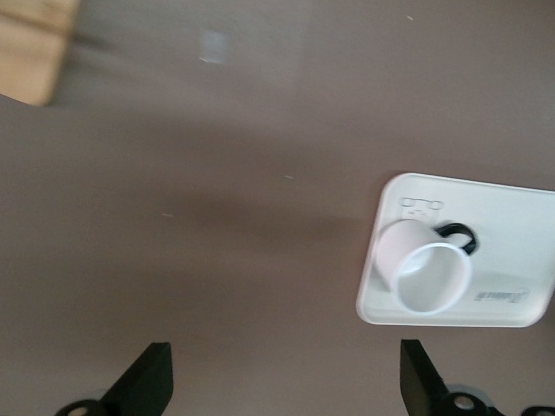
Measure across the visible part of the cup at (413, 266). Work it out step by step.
Actual size ≈ 11.3 cm
Edges: (375, 264), (471, 271)
Size in the image = sqrt((471 - 375)^2 + (271 - 264)^2) = 96 px
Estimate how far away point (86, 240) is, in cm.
43.6
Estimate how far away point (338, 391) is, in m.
0.579
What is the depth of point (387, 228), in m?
0.506
